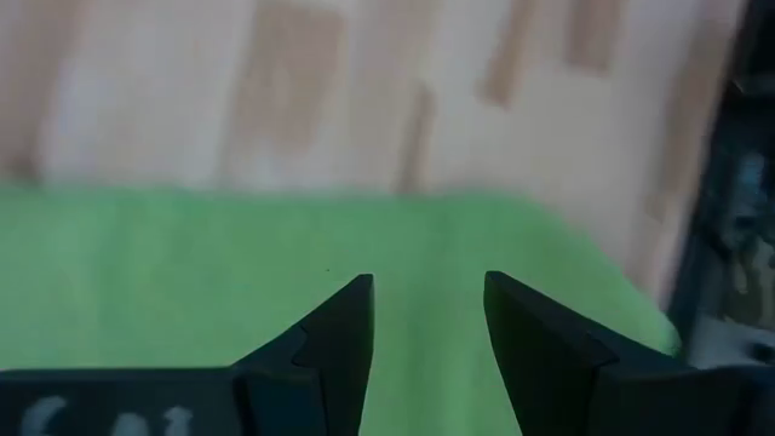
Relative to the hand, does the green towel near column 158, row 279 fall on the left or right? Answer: Left for the green towel near column 158, row 279.
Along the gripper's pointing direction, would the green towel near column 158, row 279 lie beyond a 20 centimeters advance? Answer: No.
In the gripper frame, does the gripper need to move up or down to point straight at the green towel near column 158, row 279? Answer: The gripper should go down.
